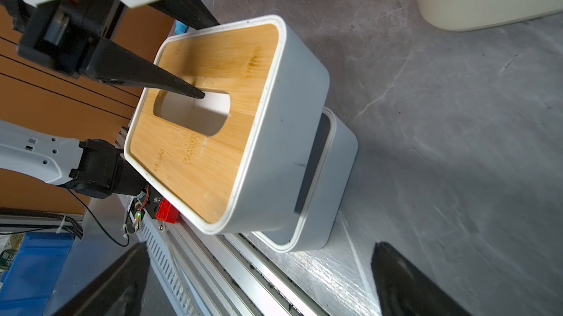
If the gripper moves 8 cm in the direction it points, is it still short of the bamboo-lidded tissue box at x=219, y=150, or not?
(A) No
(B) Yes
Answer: A
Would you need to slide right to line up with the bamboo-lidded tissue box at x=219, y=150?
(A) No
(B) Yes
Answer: A
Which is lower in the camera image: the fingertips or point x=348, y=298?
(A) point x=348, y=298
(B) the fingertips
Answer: A
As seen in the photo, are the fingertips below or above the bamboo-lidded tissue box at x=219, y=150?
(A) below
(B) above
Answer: A
